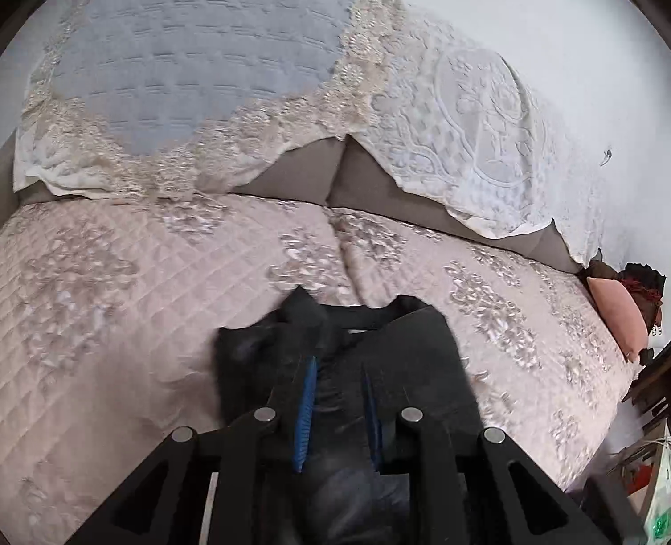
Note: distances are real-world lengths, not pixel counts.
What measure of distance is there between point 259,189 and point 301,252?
0.161m

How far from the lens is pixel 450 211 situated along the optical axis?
1.831 ft

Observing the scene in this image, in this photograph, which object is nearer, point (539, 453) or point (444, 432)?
point (444, 432)

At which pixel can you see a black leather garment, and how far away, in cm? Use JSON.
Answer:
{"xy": [413, 354], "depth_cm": 23.2}

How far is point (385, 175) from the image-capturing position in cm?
51.7

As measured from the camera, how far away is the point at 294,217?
1.523 feet

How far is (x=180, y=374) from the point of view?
19.7cm

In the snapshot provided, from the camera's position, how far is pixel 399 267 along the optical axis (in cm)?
45.3

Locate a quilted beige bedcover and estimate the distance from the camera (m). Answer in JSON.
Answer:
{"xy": [119, 319], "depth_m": 0.207}

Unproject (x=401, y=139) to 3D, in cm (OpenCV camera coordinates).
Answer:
(12.8, -26.3, 48.3)

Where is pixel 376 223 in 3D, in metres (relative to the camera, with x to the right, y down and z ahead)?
(0.082, -0.098, 0.542)

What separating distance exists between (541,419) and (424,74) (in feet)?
2.116

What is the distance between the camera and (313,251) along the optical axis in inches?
16.15

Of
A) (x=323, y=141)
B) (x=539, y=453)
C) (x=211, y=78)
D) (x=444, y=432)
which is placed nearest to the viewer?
(x=444, y=432)

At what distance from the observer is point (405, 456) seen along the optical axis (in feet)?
0.202

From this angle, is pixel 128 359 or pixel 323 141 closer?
pixel 128 359

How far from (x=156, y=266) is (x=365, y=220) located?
1.285 feet

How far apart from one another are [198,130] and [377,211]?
38.3cm

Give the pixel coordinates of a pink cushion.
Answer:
(618,314)

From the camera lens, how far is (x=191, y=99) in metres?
0.321
